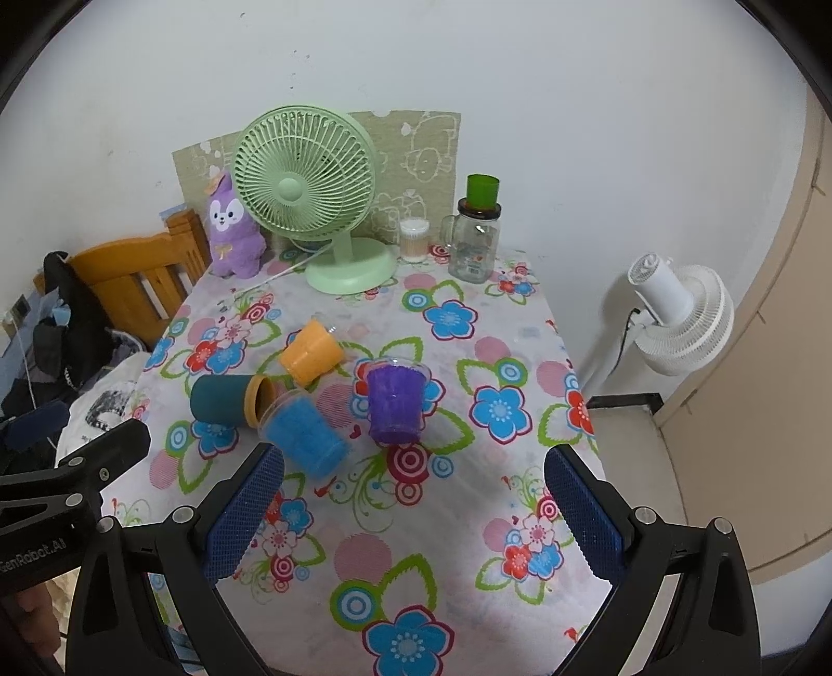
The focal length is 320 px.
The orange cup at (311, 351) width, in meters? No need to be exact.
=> 0.07 meters
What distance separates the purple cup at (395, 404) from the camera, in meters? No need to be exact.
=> 0.33 meters
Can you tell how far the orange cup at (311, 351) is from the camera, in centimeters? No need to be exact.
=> 38 centimeters
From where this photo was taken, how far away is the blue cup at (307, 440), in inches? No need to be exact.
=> 12 inches
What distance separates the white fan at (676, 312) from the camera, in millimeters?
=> 523 millimeters
